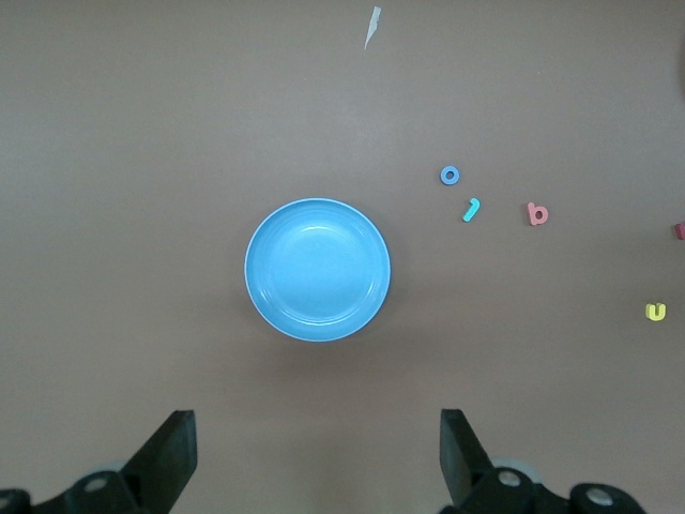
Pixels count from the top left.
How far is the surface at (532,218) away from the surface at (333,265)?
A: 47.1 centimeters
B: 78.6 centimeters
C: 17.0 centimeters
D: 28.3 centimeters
D
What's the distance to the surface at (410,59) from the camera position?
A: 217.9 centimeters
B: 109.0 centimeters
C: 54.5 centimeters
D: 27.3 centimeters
C
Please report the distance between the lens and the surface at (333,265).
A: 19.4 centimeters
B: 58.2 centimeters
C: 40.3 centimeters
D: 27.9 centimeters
B
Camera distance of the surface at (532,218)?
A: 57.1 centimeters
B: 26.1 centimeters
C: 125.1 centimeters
A
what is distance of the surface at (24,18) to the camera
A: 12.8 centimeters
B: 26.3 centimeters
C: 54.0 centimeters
C
